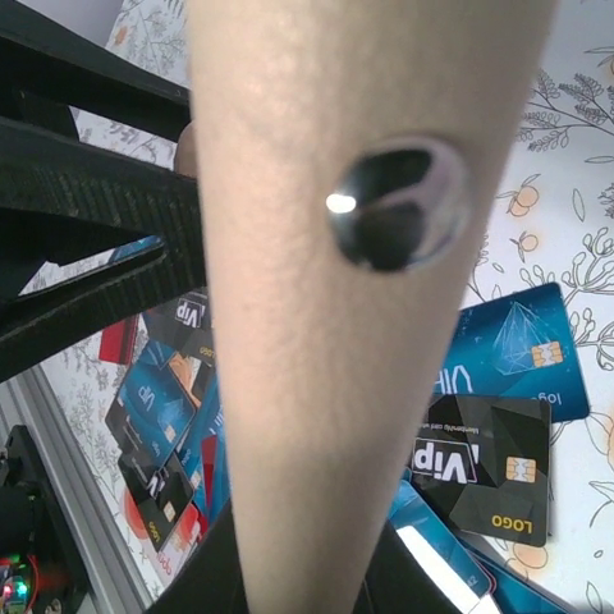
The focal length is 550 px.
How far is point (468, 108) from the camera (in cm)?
3.9
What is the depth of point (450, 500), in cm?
22.6
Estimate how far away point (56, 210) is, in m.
0.095
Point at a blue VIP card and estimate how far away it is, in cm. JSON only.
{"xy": [511, 358], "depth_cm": 22.3}
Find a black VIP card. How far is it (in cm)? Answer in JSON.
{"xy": [480, 454], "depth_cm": 22.2}
